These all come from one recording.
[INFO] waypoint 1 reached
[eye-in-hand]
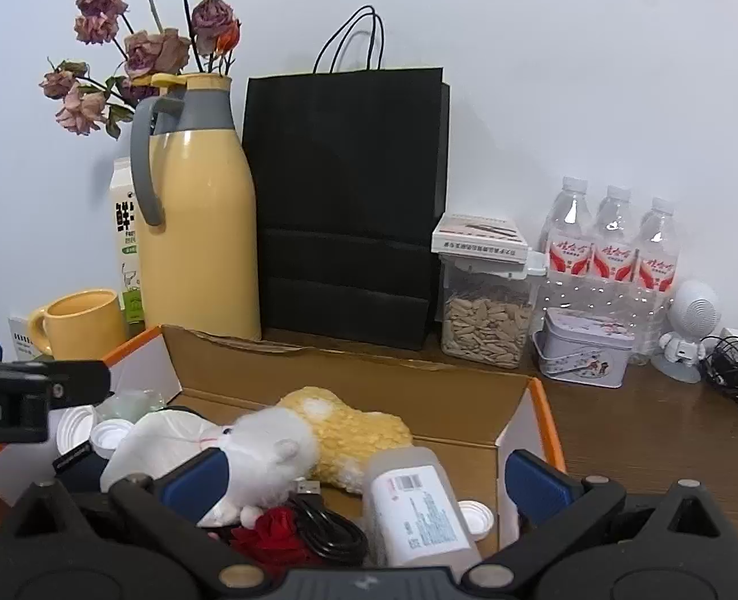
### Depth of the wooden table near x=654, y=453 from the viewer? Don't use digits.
thirty-one centimetres

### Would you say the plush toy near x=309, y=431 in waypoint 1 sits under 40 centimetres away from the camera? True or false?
true

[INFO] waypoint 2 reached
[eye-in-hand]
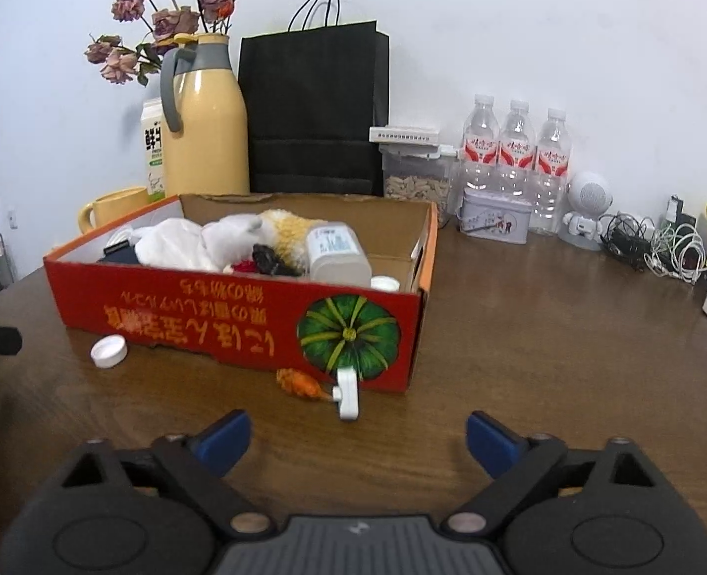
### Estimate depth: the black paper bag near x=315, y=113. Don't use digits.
fifty-five centimetres

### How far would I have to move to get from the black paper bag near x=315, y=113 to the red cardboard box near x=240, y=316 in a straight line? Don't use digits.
forty-five centimetres

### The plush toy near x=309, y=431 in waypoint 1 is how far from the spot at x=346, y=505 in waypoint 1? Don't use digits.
six centimetres

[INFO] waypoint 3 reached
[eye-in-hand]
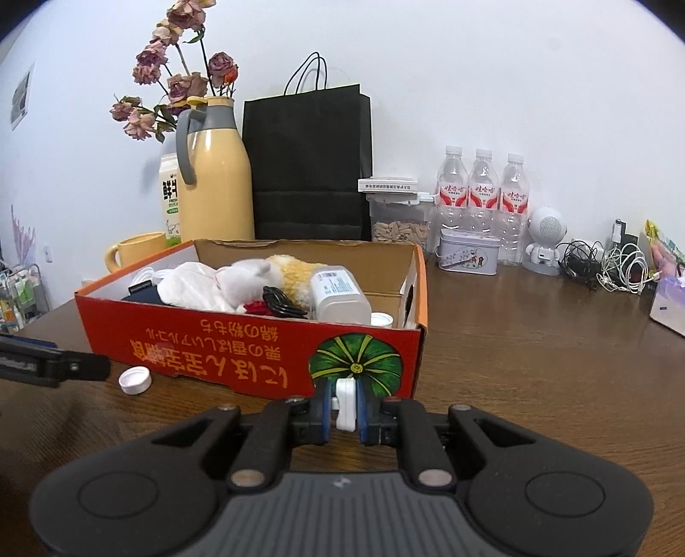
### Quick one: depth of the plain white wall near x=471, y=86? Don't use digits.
forty-nine centimetres

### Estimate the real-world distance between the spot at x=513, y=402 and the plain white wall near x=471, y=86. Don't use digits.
sixty-one centimetres

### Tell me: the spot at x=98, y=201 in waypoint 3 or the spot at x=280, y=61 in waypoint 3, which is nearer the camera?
the spot at x=280, y=61 in waypoint 3

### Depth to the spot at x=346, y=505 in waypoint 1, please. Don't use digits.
twenty-five centimetres

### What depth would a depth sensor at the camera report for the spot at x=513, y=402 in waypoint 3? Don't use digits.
twenty-two centimetres

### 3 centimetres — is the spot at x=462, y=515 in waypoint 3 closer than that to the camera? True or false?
false

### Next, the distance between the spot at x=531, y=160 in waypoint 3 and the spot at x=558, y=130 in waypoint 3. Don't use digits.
ten centimetres

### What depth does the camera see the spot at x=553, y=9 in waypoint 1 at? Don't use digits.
forty-four centimetres

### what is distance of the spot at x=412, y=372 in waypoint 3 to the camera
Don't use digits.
nineteen centimetres

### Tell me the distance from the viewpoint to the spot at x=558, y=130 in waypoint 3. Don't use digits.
forty-seven centimetres

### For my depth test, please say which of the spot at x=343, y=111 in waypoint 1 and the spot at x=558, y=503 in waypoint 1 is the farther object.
the spot at x=343, y=111 in waypoint 1

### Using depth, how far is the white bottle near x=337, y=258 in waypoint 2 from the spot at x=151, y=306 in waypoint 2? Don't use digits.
thirteen centimetres

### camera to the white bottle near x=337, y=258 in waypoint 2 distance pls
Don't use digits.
twenty-four centimetres

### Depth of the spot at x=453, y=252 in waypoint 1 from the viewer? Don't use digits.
forty-two centimetres

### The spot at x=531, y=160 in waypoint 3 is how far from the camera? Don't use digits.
fifty-two centimetres

